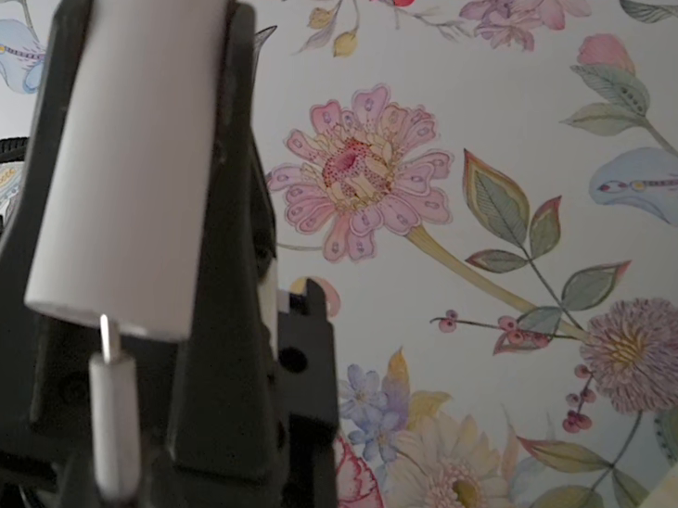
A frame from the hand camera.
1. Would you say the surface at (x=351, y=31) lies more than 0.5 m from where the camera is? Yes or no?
Yes.
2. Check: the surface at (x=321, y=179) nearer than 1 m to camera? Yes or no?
Yes.
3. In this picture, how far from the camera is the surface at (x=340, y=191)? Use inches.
24.1 in.
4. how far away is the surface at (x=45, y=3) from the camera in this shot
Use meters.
0.562 m.
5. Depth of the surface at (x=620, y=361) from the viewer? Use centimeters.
64.2 cm.
